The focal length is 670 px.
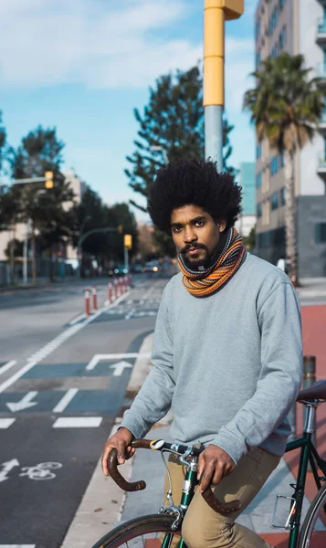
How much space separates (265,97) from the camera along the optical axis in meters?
29.6

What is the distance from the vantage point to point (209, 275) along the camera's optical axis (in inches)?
88.7

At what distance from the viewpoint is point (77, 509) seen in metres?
4.69

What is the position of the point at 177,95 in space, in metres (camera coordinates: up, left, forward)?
(13.85, -1.13, 52.22)

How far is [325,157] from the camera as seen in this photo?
41.2 metres

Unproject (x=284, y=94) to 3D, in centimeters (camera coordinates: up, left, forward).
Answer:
(794, -537, 2977)

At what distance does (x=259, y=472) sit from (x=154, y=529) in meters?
0.40

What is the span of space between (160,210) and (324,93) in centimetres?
2949

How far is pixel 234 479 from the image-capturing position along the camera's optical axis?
2.14 meters

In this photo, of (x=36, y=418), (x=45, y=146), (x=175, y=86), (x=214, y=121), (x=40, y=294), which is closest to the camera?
(x=214, y=121)

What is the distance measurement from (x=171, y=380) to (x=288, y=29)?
46.7m

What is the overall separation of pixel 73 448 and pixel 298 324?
4.46 metres

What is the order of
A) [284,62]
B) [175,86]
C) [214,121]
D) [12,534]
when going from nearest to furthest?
1. [12,534]
2. [214,121]
3. [284,62]
4. [175,86]

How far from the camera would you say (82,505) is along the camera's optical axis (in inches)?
185

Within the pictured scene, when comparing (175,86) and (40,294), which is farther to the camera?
(175,86)

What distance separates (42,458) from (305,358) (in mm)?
2537

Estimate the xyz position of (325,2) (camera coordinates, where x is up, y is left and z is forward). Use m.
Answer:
(16.88, -10.10, 41.81)

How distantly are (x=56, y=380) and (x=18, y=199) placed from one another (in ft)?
124

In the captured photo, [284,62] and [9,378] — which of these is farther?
[284,62]

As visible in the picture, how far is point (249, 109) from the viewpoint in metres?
30.3

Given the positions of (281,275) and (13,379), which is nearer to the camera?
(281,275)

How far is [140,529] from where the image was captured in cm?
197

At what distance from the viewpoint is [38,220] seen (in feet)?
188
